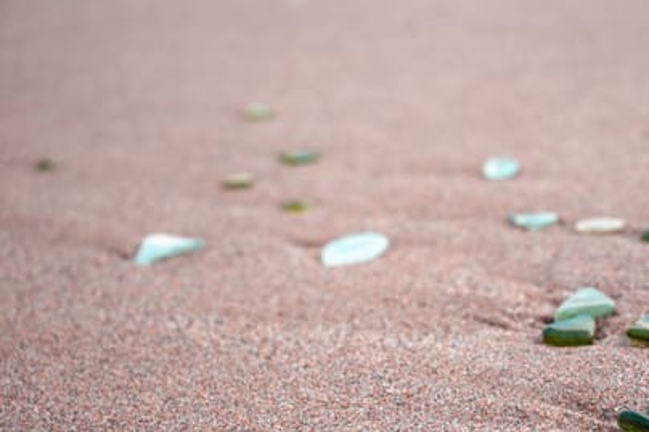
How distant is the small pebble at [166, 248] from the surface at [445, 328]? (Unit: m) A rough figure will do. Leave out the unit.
0.12

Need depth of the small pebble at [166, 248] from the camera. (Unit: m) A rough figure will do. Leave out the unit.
0.45

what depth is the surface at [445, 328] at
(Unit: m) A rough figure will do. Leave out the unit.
0.38

